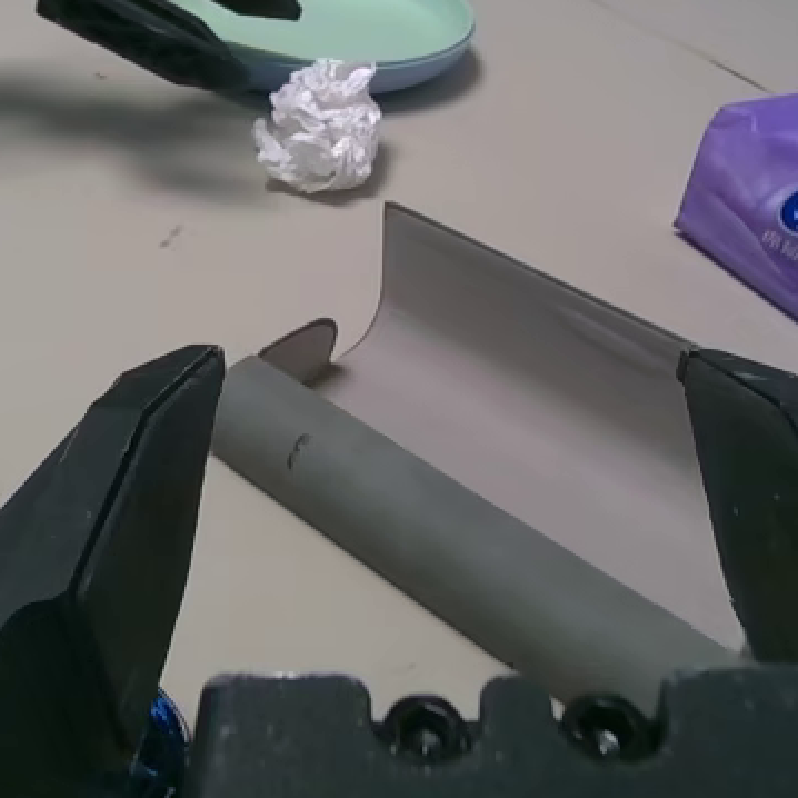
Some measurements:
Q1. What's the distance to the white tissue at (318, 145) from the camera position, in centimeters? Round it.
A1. Around 37 centimeters.

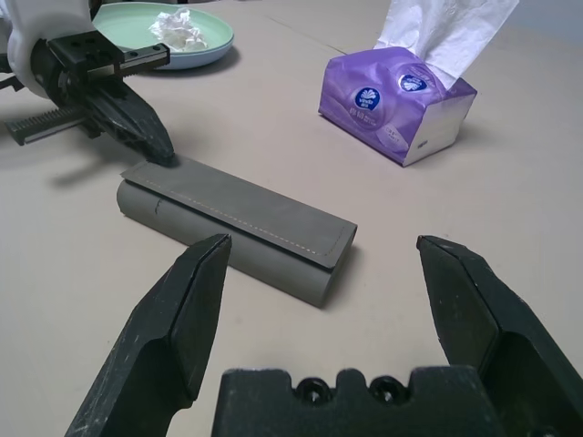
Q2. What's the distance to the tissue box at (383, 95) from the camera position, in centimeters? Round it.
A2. Around 33 centimeters.

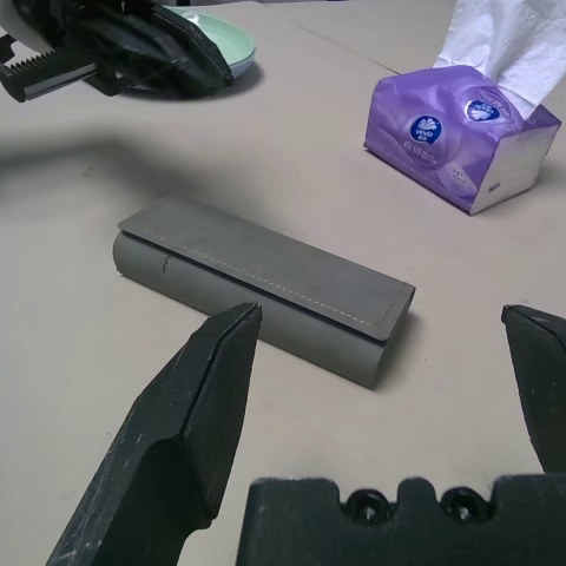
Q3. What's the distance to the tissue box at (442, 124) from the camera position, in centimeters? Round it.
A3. Around 34 centimeters.

